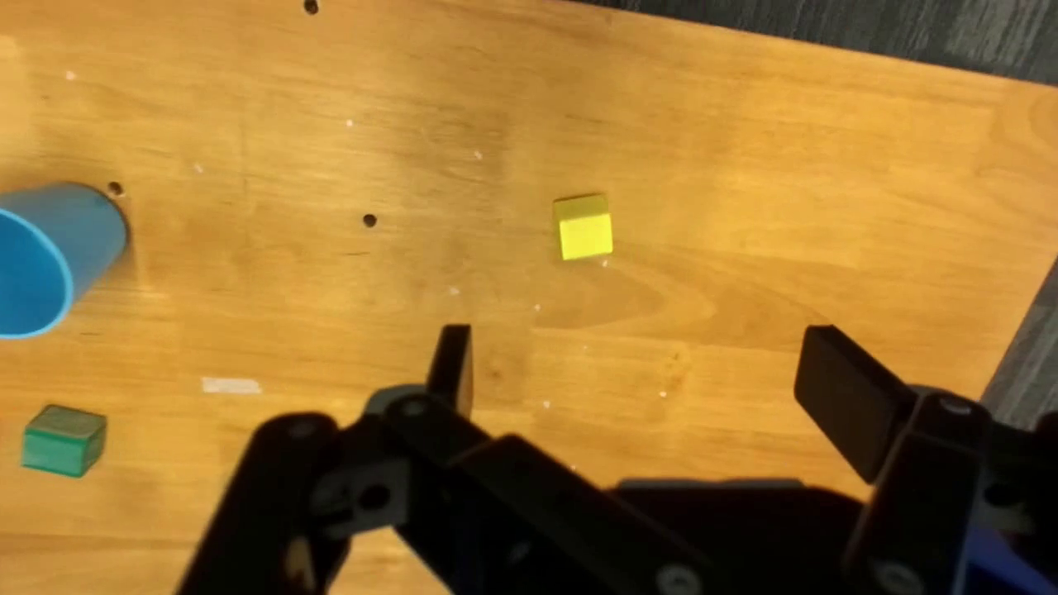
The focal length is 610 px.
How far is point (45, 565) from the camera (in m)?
0.49
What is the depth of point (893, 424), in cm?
12.4
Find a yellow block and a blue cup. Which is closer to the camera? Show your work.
Yellow block: pixel (584, 230), depth ≈ 39.2 cm
Blue cup: pixel (91, 228), depth ≈ 34.5 cm
Compare the depths: 34.5 < 39.2
Closer to the camera: blue cup
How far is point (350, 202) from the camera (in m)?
0.39
